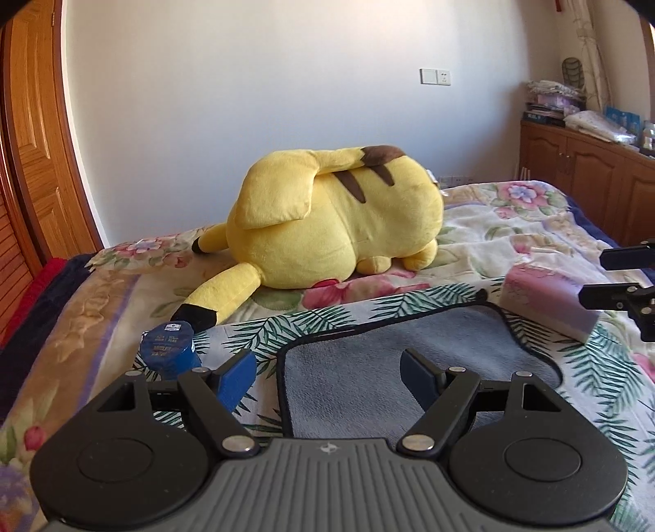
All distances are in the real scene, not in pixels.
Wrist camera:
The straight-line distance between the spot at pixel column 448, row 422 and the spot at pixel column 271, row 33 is 151.0 cm.
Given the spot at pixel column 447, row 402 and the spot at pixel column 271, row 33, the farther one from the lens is the spot at pixel column 271, row 33.
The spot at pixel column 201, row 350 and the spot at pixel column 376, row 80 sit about 137.4 cm from each other.
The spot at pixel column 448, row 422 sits 6.6 cm from the camera.
